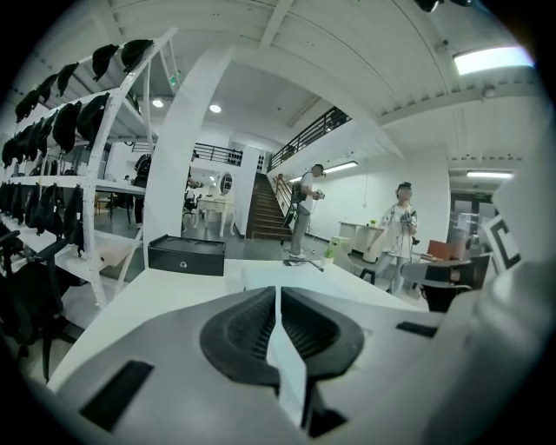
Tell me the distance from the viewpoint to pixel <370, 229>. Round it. 258 cm
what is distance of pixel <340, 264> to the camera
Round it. 108 cm
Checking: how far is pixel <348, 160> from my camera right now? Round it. 331 cm
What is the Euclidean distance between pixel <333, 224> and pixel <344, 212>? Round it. 53 cm
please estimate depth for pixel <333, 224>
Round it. 386 cm
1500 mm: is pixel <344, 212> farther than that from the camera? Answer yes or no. yes
